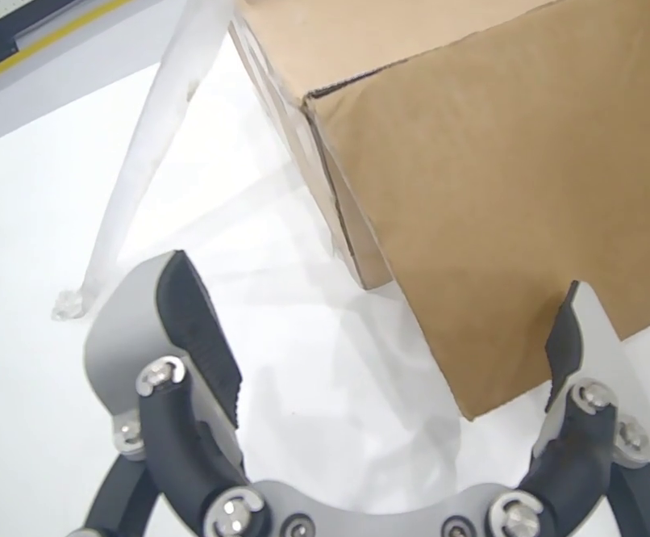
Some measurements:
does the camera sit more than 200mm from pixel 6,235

yes

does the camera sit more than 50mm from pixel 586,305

yes

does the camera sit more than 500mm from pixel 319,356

no

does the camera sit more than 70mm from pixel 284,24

yes

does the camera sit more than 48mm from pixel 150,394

yes

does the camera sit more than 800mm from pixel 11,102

yes

